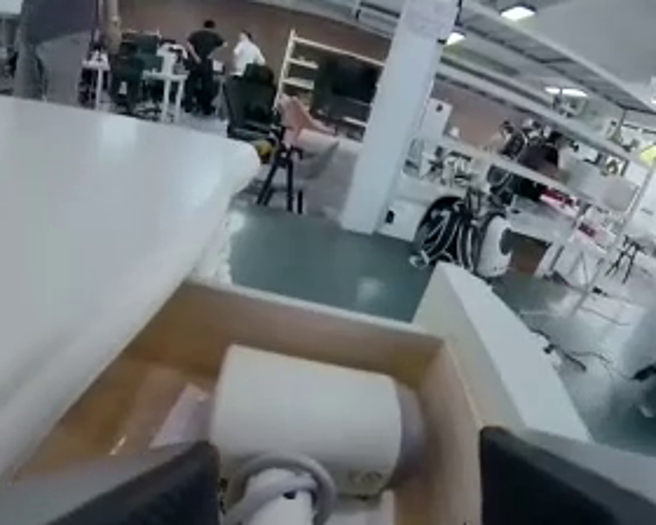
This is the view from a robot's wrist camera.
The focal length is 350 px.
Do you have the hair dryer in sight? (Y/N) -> Y
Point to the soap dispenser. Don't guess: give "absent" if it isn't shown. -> absent
